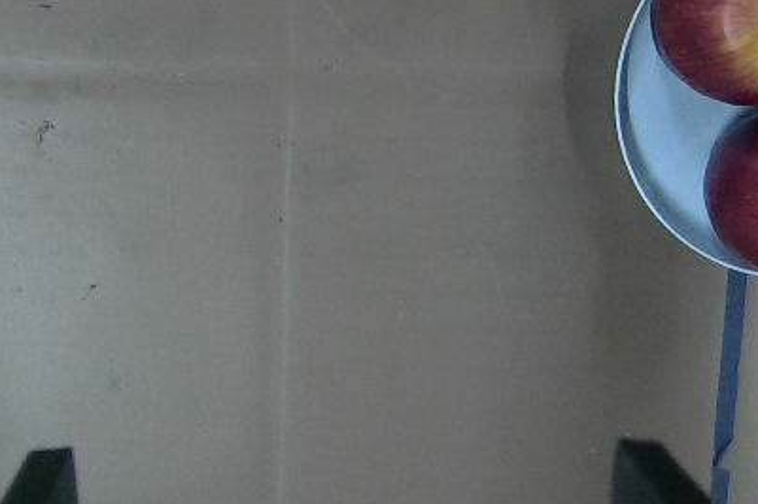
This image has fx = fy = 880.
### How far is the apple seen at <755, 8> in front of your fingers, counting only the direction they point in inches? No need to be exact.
8 inches

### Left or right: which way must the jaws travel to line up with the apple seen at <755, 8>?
right

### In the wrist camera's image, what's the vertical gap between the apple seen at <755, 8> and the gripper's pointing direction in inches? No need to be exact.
up: 4 inches

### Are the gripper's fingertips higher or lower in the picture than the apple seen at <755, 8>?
lower

